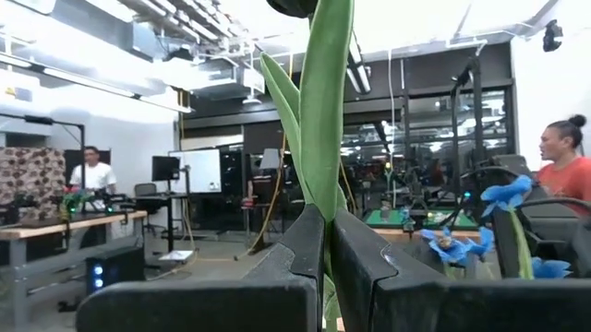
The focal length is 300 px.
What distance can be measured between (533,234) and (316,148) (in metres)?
0.404

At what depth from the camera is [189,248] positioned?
4.640 meters

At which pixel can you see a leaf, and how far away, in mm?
(323,175), 105 mm

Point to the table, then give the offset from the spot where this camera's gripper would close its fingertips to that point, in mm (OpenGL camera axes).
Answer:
(76,227), offset (-2131, -540, -2711)

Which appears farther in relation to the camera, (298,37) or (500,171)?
(298,37)

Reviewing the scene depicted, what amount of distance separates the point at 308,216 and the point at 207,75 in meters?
4.626

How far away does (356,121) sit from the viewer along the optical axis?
4.764 meters

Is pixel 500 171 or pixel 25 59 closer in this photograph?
pixel 500 171

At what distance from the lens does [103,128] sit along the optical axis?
4207 mm

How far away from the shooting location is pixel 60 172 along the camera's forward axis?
361.0cm

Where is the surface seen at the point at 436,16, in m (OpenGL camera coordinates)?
(1.733, 1.923, -3.724)

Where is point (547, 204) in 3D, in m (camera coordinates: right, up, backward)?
(0.346, -0.049, -0.411)

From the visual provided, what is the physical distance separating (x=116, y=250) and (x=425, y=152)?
433.8 cm

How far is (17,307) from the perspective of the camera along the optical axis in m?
2.546

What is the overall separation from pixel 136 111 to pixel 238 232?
2.608 metres

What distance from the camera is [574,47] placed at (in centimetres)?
324.8

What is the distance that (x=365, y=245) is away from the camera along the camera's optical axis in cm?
7.3

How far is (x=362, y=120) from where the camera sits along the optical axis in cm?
475.7

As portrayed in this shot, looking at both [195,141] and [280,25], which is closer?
[280,25]
